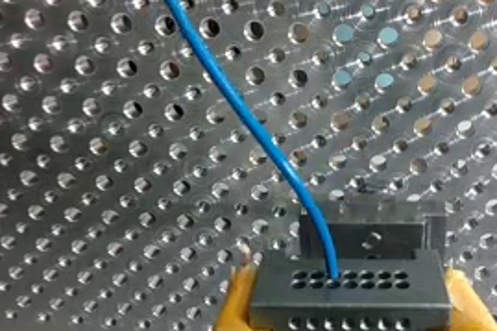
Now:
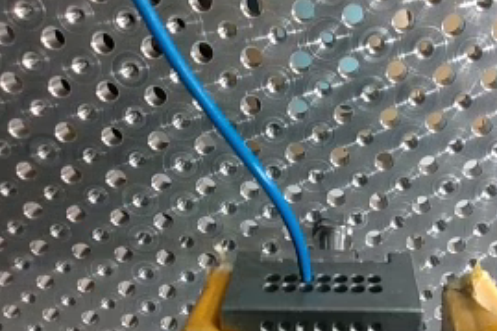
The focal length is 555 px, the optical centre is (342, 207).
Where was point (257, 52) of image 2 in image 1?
[304, 28]
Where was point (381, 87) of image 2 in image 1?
[419, 56]
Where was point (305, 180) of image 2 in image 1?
[349, 147]
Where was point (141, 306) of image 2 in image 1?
[202, 270]
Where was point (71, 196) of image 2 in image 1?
[138, 169]
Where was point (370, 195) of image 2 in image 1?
[410, 160]
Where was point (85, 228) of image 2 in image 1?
[151, 198]
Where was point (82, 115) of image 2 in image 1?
[147, 93]
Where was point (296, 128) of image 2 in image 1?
[340, 98]
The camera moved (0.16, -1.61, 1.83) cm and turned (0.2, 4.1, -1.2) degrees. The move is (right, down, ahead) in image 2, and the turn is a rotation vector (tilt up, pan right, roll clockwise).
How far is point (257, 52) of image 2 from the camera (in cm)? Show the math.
Same point in image 1: (304, 28)
Lens distortion: small
Without the rotation = (304, 28) rotated by (-0.2, -4.1, 1.2) degrees = (268, 28)
Shift in y = 28 - 52 = -24 px
Pixels from centre = 28 - 207 = -179 px
Depth = (focal length × move down - pixels from centre × move ahead) / shift = (555 × (-1.61) - (-179) × 1.83) / (-24) = (-893.55 - (-327.57)) / (-24) = -565.98 / (-24) = 23.6 cm
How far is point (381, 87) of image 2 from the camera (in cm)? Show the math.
Same point in image 1: (419, 56)
Lens distortion: small
Without the rotation = (419, 56) rotated by (-0.2, -4.1, 1.2) degrees = (382, 60)
Shift in y = 60 - 87 = -27 px
Pixels from centre = 60 - 207 = -147 px
Depth = (focal length × move down - pixels from centre × move ahead) / shift = (555 × (-1.61) - (-147) × 1.83) / (-27) = (-893.55 - (-269.01)) / (-27) = -624.54 / (-27) = 23.1 cm
